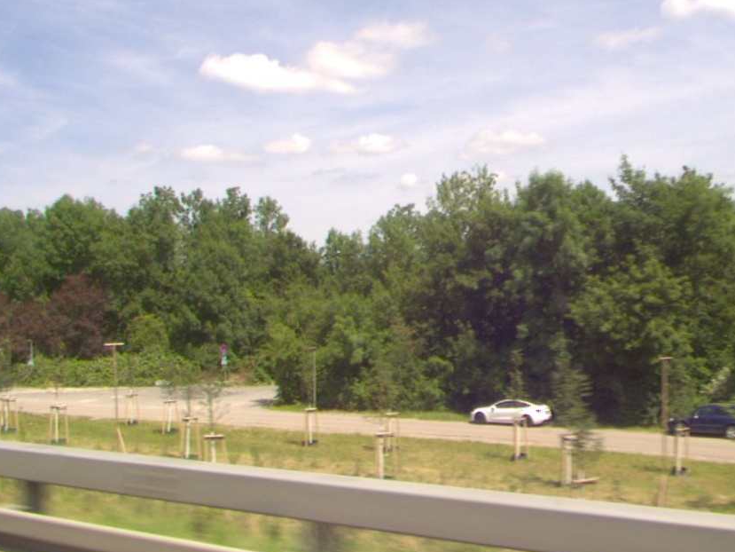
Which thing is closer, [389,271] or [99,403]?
[389,271]

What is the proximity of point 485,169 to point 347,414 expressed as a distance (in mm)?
27098

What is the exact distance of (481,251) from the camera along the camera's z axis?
53.9 meters

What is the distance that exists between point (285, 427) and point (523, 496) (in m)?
24.9

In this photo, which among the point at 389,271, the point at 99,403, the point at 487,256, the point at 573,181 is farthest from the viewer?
the point at 99,403

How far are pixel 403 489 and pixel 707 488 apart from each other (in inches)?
471

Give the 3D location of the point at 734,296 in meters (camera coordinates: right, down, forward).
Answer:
(20.44, 1.07, 46.32)

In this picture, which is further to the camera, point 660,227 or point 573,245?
point 660,227

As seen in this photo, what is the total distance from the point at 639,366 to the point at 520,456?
11054mm

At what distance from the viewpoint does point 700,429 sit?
136ft

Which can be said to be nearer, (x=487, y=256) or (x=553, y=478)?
(x=553, y=478)

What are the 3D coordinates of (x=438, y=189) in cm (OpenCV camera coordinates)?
(619, -712, 7487)

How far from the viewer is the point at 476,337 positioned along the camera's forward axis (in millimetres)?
54716

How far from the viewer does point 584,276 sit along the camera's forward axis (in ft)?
161

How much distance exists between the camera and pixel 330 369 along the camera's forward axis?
58180 mm

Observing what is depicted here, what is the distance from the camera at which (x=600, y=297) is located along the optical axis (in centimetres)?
4613

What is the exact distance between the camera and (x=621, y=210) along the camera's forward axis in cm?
5009

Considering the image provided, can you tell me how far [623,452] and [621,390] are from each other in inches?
313

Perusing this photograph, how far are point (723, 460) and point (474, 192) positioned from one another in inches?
1626

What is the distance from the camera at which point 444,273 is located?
5443 cm

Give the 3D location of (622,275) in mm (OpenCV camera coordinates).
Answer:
(13900, -68, 46139)

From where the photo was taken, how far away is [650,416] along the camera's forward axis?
45.3 meters

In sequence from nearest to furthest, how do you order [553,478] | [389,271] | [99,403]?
1. [553,478]
2. [389,271]
3. [99,403]
